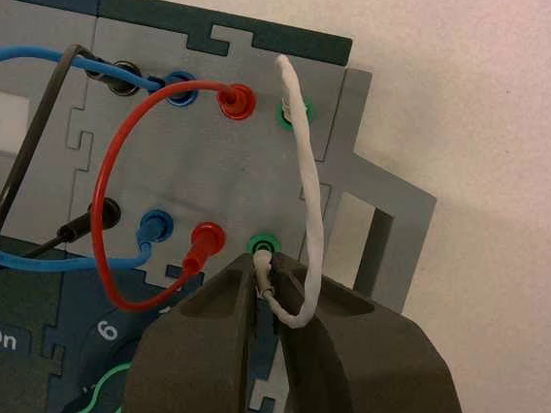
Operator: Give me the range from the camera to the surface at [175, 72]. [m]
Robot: 0.155 m
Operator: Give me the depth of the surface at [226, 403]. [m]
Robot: 0.069 m
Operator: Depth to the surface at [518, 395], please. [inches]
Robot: 11.0 in
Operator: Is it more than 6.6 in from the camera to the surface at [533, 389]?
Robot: yes
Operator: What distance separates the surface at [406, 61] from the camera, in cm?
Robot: 23.9 cm
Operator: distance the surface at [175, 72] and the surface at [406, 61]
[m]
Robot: 0.144 m
